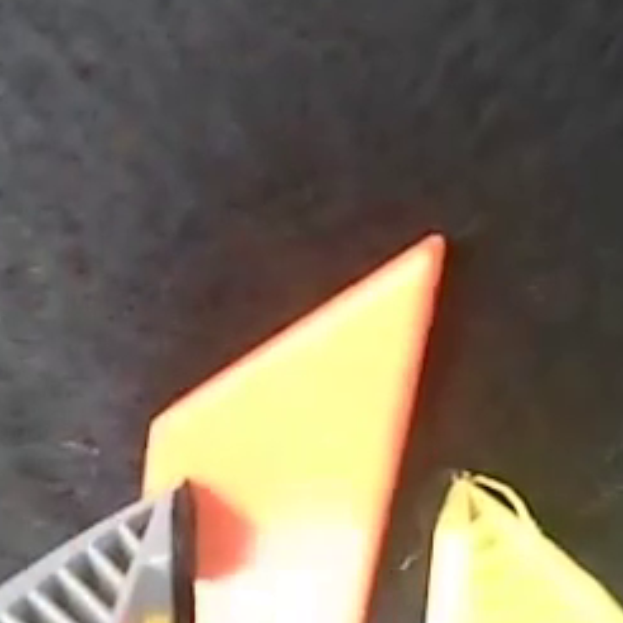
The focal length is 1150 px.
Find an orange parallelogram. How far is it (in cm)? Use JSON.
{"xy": [310, 446], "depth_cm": 12.1}
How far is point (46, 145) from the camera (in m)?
0.12
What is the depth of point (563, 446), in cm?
12.3
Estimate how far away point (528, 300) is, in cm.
11.8
